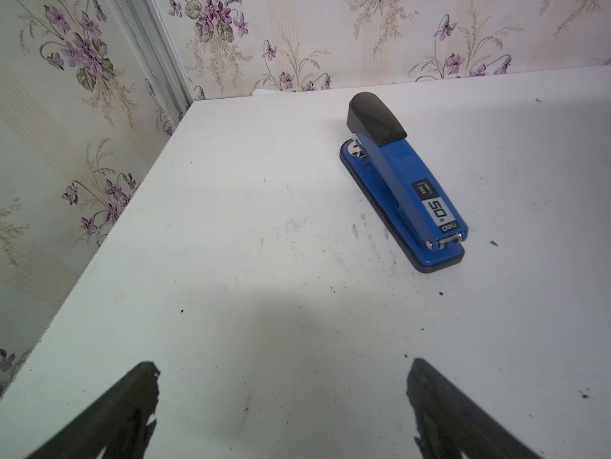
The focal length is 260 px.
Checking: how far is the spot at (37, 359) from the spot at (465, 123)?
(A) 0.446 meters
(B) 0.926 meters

A

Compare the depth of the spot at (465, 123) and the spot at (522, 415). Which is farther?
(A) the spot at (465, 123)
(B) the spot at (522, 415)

A

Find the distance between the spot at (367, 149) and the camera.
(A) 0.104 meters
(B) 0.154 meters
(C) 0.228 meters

C

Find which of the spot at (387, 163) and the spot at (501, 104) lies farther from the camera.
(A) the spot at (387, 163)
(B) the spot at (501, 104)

B

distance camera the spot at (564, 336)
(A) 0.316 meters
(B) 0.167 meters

B

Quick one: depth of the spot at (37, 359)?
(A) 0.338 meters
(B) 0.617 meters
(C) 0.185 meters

C

